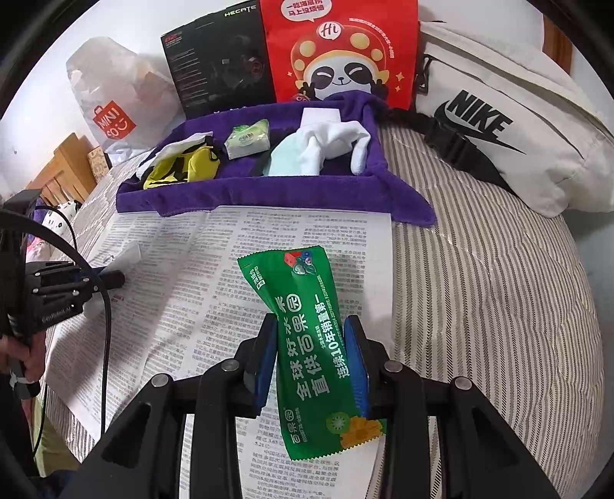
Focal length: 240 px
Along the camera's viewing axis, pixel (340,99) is 29.3cm out.
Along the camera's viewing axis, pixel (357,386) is 8.1cm out.
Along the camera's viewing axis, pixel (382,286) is 16.3cm out.
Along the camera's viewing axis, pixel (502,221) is 19.5cm out.
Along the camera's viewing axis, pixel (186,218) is 22.9cm out.
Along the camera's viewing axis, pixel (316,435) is 9.1cm out.
